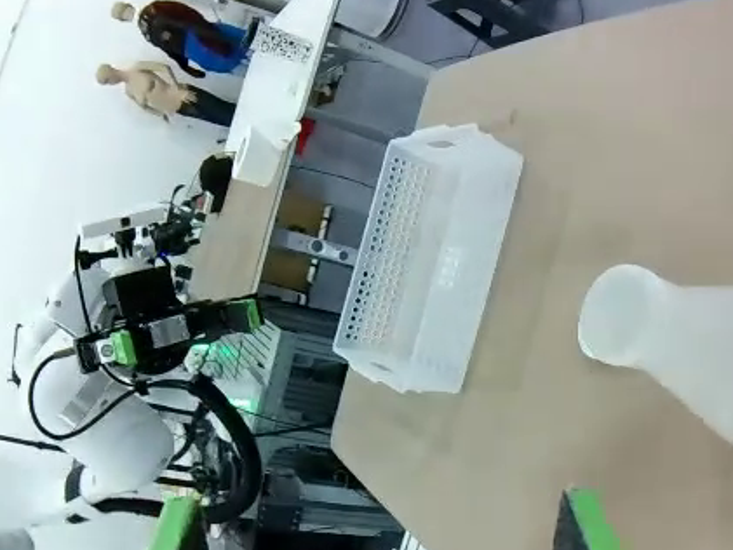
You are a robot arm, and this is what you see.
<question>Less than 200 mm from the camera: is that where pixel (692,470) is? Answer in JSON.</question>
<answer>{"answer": false}</answer>
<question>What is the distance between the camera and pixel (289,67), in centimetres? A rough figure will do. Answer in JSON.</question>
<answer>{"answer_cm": 177}</answer>
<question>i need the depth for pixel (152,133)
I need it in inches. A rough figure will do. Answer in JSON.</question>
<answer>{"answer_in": 154}</answer>
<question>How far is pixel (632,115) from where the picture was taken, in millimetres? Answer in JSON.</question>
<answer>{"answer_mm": 526}</answer>
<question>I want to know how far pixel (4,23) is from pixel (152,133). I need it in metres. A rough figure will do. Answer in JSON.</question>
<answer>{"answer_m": 1.28}</answer>
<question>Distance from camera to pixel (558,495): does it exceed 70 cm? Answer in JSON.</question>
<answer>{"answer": false}</answer>
